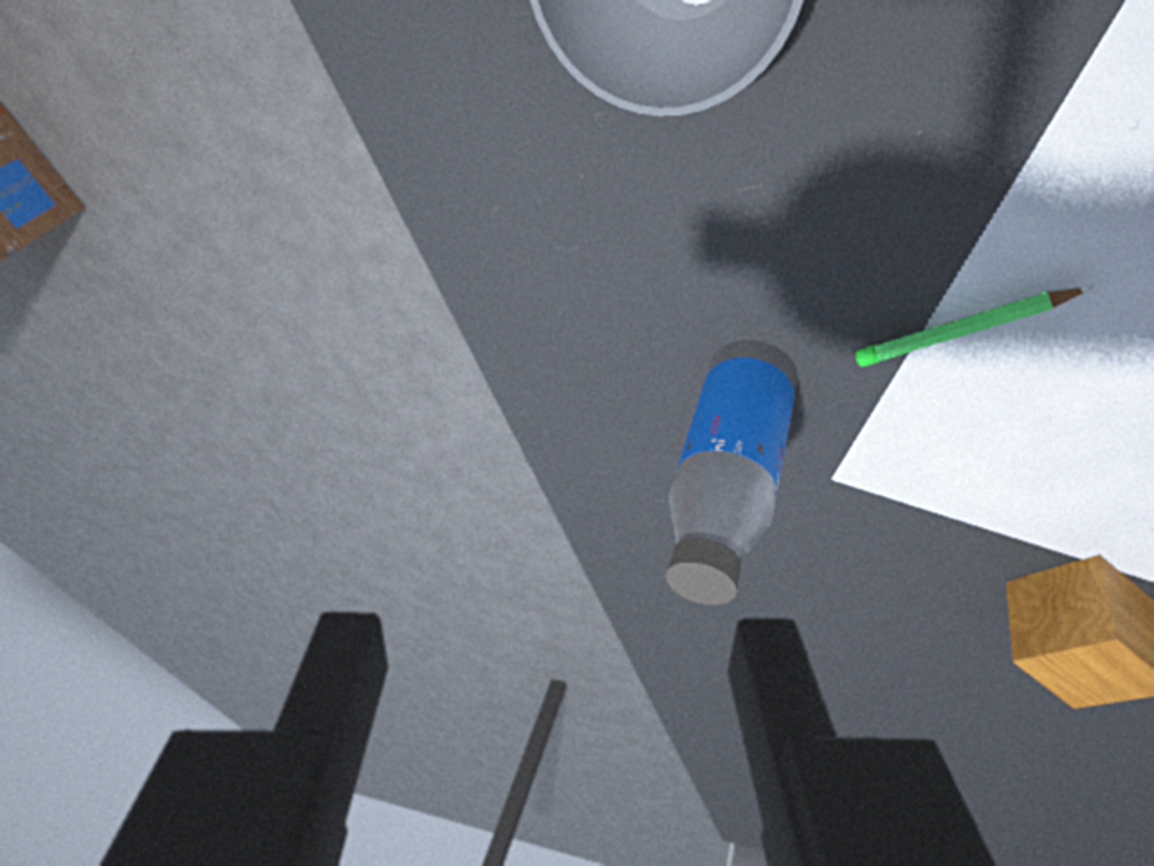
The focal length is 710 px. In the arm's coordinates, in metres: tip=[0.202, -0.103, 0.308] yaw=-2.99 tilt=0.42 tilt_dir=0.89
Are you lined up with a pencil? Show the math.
Pencil: at (967, 325)
Spot straight below the gripper: (762, 103)
Gap right in the image ≈ 0.111 m
Gap up in the image ≈ -0.078 m
Image right, in the arm's axes = (cos(yaw), sin(yaw)) = (cos(-2.99), sin(-2.99)) = (-0.989, -0.151)
Image up, in the arm's axes = (-sin(yaw), cos(yaw)) = (0.151, -0.989)
Move = gap right · image right + gap up · image up = 0.111 · (-0.989, -0.151) + (-0.078) · (0.151, -0.989) = (-0.122, 0.060) m
Target = tip + move = (0.202, -0.103) + (-0.122, 0.060) = (0.080, -0.043) m
Distance to move = √((-0.122)² + 0.060²) = 0.136 m
Lined up (within 0.02 m)? 0.136 ≥ 0.02, so no
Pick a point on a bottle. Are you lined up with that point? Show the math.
Bottle: at (729, 468)
Spot straight below the gripper: (762, 103)
Gap right in the image ≈ 0.025 m (measured in the arm's xy plane; from this camera angle, the point appears left of the landing spot)
Gap up in the image ≈ -0.118 m
Image right, in the arm's axes = (cos(yaw), sin(yaw)) = (cos(-2.99), sin(-2.99)) = (-0.989, -0.151)
Image up, in the arm's axes = (-sin(yaw), cos(yaw)) = (0.151, -0.989)
Move = gap right · image right + gap up · image up = 0.025 · (-0.989, -0.151) + (-0.118) · (0.151, -0.989) = (-0.043, 0.113) m
Target = tip + move = (0.202, -0.103) + (-0.043, 0.113) = (0.159, 0.010) m
Distance to move = √((-0.043)² + 0.113²) = 0.121 m
Lined up (within 0.02 m)? 0.121 ≥ 0.02, so no
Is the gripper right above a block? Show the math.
Block: at (1084, 632)
Spot straight below the gripper: (762, 103)
Gap right in the image ≈ 0.228 m
Gap up in the image ≈ -0.222 m
Image right, in the arm's axes = (cos(yaw), sin(yaw)) = (cos(-2.99), sin(-2.99)) = (-0.989, -0.151)
Image up, in the arm's axes = (-sin(yaw), cos(yaw)) = (0.151, -0.989)
Move = gap right · image right + gap up · image up = 0.228 · (-0.989, -0.151) + (-0.222) · (0.151, -0.989) = (-0.259, 0.185) m
Target = tip + move = (0.202, -0.103) + (-0.259, 0.185) = (-0.057, 0.082) m
Distance to move = √((-0.259)² + 0.185²) = 0.318 m
Lined up (within 0.02 m)? 0.318 ≥ 0.02, so no
